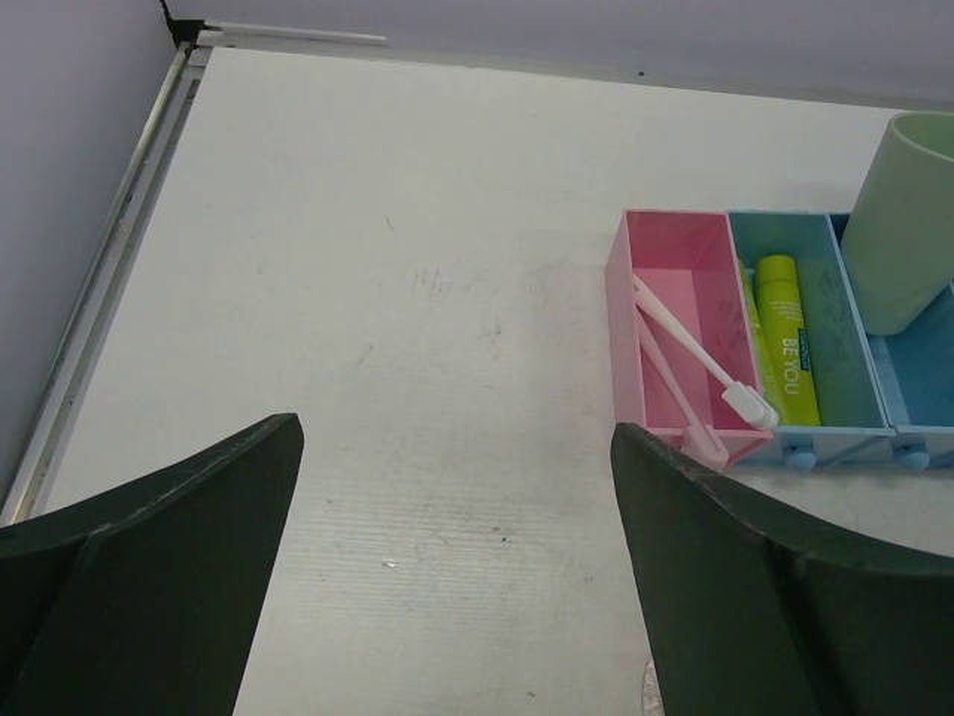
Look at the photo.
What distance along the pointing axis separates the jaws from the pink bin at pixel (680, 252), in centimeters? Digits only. 26.9
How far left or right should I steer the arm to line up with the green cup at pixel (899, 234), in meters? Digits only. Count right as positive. 0.262
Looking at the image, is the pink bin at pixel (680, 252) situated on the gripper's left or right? right
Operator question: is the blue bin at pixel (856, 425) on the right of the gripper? yes
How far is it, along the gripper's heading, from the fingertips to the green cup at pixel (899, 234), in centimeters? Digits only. 20.9
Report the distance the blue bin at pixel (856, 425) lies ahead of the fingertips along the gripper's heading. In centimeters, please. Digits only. 12.7
